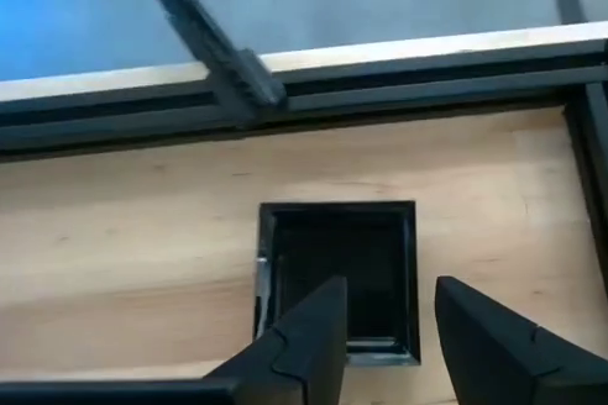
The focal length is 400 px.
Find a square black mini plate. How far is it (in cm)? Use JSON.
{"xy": [340, 267], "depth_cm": 16.3}
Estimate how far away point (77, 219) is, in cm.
18.3
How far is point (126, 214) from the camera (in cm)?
18.3
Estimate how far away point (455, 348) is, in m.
0.089
